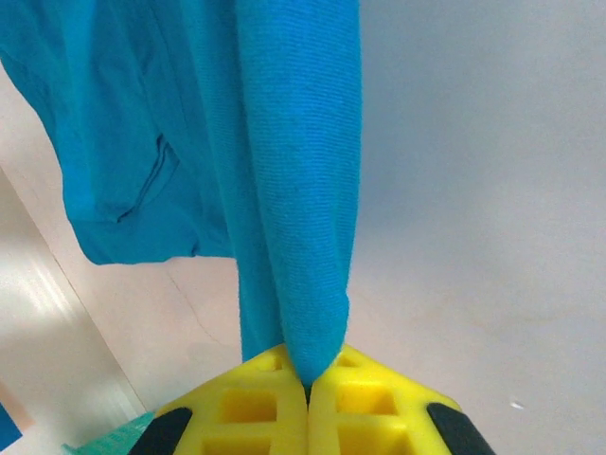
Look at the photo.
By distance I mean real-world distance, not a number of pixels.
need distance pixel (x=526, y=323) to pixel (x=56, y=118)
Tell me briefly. The Euclidean distance from pixel (x=526, y=323) to pixel (x=56, y=118) measures 14.3 in.
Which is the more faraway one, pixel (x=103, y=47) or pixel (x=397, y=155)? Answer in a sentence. Comparing how far pixel (x=103, y=47) and pixel (x=397, y=155) are from the camera, the farther is pixel (x=103, y=47).
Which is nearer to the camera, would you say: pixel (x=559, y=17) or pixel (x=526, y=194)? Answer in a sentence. Between pixel (x=559, y=17) and pixel (x=526, y=194), the lens is nearest to pixel (x=559, y=17).
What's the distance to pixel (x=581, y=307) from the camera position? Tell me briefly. From the lens, pixel (x=581, y=307) is about 5.5 in away.
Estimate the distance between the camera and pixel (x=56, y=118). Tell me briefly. Pixel (x=56, y=118) is at a depth of 12.2 in.
